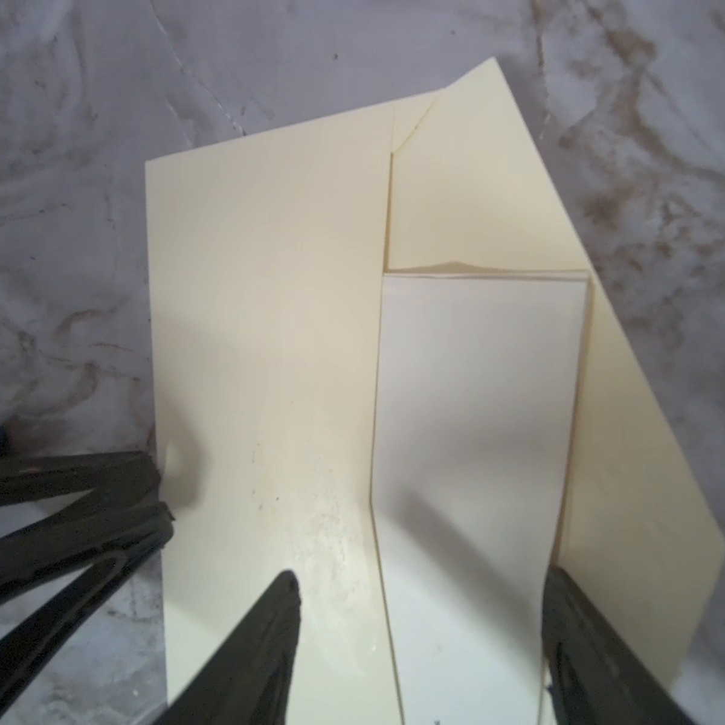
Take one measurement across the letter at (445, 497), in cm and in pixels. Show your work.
Real size ≈ 5.2 cm
Opposite edges: (372, 494), (561, 504)
Apparent size = √((561 - 372)² + (504 - 494)²) = 189 px
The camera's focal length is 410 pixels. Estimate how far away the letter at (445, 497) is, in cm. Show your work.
Depth = focal length · real size / apparent size = 410 · 5.2 / 189 = 11.3 cm
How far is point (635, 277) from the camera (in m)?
0.104
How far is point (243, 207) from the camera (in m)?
0.135
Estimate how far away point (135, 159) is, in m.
0.148
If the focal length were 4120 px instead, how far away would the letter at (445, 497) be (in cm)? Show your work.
Depth = focal length · real size / apparent size = 4120 · 5.2 / 189 = 113.4 cm
